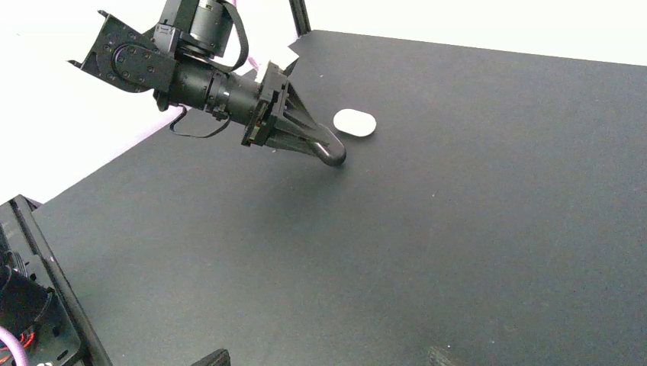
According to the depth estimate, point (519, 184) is 366 millimetres from the camera.
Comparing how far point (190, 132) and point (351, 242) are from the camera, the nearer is point (351, 242).
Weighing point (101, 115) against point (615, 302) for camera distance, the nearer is point (615, 302).
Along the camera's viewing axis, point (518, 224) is 332 millimetres out.
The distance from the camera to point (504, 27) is 572 millimetres.
